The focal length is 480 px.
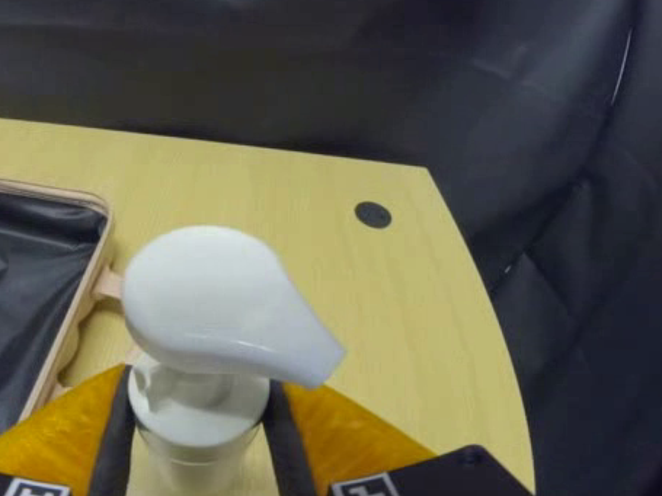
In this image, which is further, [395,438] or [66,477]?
[395,438]

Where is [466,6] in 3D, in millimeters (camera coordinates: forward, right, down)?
(636, 239, -403)

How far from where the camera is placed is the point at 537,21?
665 mm

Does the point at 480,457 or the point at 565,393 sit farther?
the point at 565,393

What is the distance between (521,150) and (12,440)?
927 millimetres

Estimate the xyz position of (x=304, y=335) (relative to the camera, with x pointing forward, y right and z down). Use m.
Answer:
(0.095, -0.005, 0.020)

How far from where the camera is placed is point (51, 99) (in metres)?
0.634

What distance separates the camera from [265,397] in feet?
0.419

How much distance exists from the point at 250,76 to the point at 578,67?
60.0 centimetres

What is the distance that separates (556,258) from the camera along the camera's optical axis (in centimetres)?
100.9

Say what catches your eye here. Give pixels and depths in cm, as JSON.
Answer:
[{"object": "pump bottle", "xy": [218, 320], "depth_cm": 8.9}, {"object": "table", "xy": [284, 198], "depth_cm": 64.9}]

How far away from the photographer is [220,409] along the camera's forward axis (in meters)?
0.121

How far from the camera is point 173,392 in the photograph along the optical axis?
0.376 ft

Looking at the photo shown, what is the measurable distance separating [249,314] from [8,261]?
1.394 feet

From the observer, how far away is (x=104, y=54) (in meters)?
0.597

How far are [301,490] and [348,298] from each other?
0.453 metres

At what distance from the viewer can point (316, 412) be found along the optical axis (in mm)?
120

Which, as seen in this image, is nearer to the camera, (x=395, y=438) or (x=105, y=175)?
(x=395, y=438)
